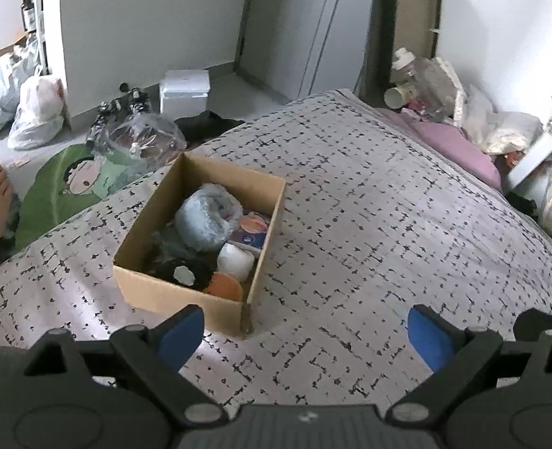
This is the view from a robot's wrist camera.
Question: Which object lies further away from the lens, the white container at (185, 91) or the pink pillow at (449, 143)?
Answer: The more distant is the white container.

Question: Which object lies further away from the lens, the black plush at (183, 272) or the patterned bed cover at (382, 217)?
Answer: The more distant is the patterned bed cover.

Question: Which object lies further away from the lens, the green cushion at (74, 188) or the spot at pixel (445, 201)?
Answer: The more distant is the green cushion at (74, 188).

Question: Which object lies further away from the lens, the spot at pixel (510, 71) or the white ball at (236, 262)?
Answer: The more distant is the spot at pixel (510, 71).

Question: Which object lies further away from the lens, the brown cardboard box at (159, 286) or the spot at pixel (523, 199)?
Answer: The more distant is the spot at pixel (523, 199).

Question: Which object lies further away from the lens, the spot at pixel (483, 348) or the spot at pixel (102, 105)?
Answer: The more distant is the spot at pixel (102, 105).

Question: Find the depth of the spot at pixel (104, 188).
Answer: 1082 mm from the camera.

